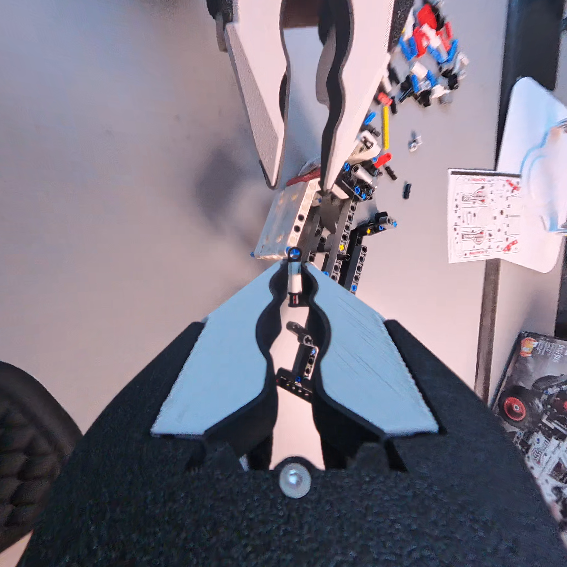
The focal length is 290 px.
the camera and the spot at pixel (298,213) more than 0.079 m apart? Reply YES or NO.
YES
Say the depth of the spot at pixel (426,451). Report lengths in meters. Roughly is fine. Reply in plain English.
I'd say 0.06 m.
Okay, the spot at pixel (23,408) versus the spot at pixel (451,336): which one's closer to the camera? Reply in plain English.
The spot at pixel (23,408) is nearer the lens.
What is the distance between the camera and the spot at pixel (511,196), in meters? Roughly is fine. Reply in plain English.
0.36 m.
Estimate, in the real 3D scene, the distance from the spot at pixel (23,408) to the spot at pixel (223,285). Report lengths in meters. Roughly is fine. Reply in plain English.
Estimated: 0.15 m.
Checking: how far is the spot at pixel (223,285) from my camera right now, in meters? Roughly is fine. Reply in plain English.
Maybe 0.25 m.
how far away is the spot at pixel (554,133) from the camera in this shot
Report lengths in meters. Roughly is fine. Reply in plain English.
Estimated at 0.38 m.
